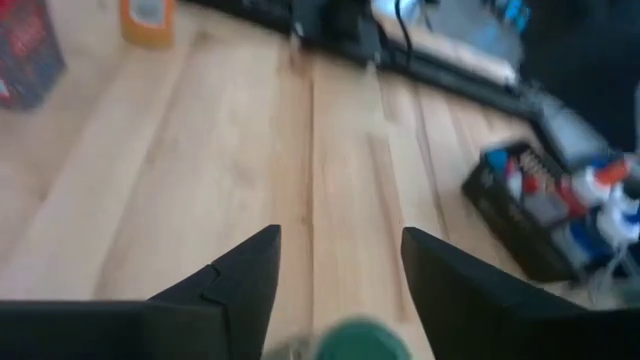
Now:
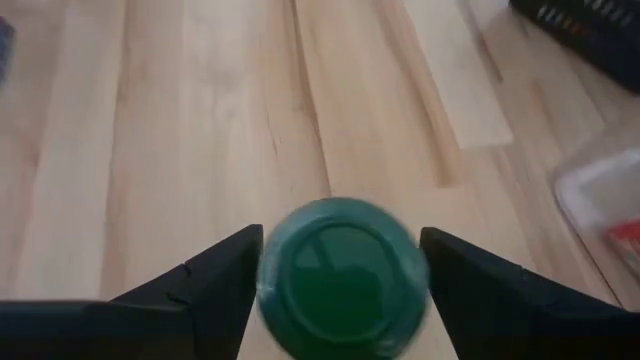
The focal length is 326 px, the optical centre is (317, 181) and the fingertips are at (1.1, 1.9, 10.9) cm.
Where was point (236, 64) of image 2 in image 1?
[257, 165]
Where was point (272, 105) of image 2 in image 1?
[279, 211]
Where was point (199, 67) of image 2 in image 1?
[225, 157]
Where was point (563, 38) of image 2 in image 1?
[492, 225]
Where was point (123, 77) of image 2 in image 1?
[155, 143]
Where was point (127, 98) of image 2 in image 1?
[155, 162]
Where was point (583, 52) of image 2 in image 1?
[503, 240]
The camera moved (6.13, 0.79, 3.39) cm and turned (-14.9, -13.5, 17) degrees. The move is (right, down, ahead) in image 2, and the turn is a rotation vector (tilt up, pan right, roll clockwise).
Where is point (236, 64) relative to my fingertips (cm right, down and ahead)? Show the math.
Same point in image 1: (257, 165)
Lens distortion: small
Without the rotation = (257, 165) rotated by (14.9, 13.5, -17) degrees = (318, 86)
Shift in x = 318 - 236 = 82 px
Pixels from centre = 318 - 317 = 1 px
Depth = (focal length * move right - pixels from centre * move ahead) / shift = (326 * 6.13 - 1 * 3.39) / 82 = (1998.38 - 3.39) / 82 = 1994.99 / 82 = 24.3 cm
Right of the camera = (x - centre x) * depth / focal length = (236 - 317) * 24.3 / 326 = -6.0 cm
Down from the camera = (y - centre y) * depth / focal length = (64 - 181) * 24.3 / 326 = -8.7 cm
Offset = (right, down, depth) - fingertips = (-6.0, -8.7, 24.3) - (1.1, 1.9, 10.9) = (-7.1, -10.6, 13.4) cm
Between the fingers? no
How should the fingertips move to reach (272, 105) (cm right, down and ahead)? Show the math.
Same point in image 1: (279, 211)
Lens distortion: small
Without the rotation = (279, 211) rotated by (14.9, 13.5, -17) degrees = (353, 125)
Shift in x = 353 - 272 = 81 px
Pixels from centre = 353 - 317 = 36 px
Depth = (focal length * move right - pixels from centre * move ahead) / shift = (326 * 6.13 - 36 * 3.39) / 81 = (1998.38 - 122.04) / 81 = 1876.34 / 81 = 23.2 cm
Right of the camera = (x - centre x) * depth / focal length = (272 - 317) * 23.2 / 326 = -3.2 cm
Down from the camera = (y - centre y) * depth / focal length = (105 - 181) * 23.2 / 326 = -5.4 cm
Offset = (right, down, depth) - fingertips = (-3.2, -5.4, 23.2) - (1.1, 1.9, 10.9) = (-4.3, -7.3, 12.3) cm
Between the fingers? no
